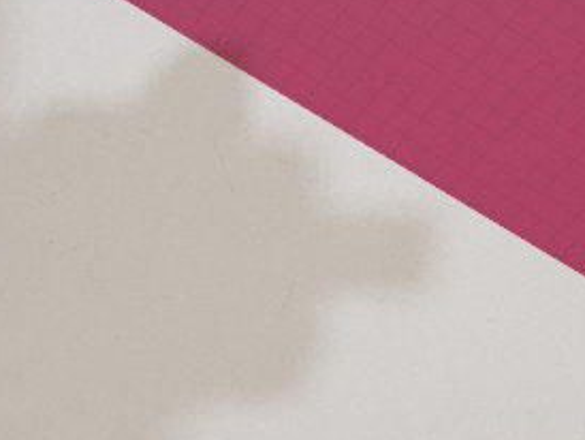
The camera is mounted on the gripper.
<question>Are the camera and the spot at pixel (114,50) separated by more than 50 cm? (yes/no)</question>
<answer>No.</answer>
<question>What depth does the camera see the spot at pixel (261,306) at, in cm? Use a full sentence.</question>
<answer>Measured from the camera, the spot at pixel (261,306) is 37.6 cm away.</answer>
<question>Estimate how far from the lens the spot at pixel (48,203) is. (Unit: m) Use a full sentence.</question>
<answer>From the viewpoint of this photo, the spot at pixel (48,203) is 0.352 m away.</answer>
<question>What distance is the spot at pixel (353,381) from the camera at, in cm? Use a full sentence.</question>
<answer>The camera is separated from the spot at pixel (353,381) by 39.9 cm.</answer>
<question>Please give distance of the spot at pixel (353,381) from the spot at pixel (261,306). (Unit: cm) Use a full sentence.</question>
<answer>From the spot at pixel (353,381) to the spot at pixel (261,306) it is 5.4 cm.</answer>
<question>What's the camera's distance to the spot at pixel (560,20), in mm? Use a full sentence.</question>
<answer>The range from the camera to the spot at pixel (560,20) is 287 mm.</answer>
